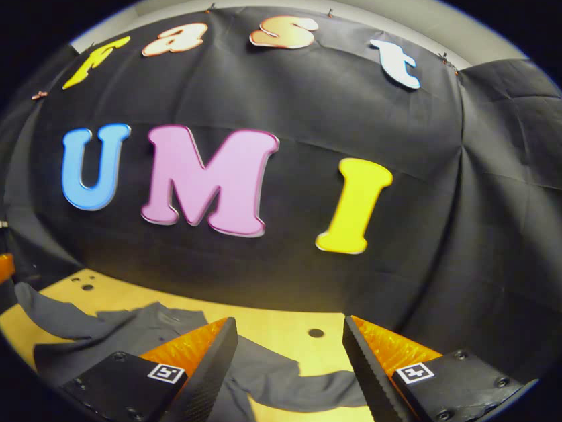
[request] Checking: how far is point (427, 132) from my camera right now? I need it in m. Reply in plain English.
[reply] Point (427, 132) sits about 0.548 m away.
[request] what depth is point (287, 74) at
I need it in m. Reply in plain English.
[reply] That's 0.490 m.
[request] Point (399, 242) — depth? I need it in m. Reply in plain English.
[reply] Roughly 0.623 m from the viewpoint.
[request] How much distance separates the camera from point (287, 84)? I need it in m. Reply in plain English.
[reply] Approximately 0.497 m.
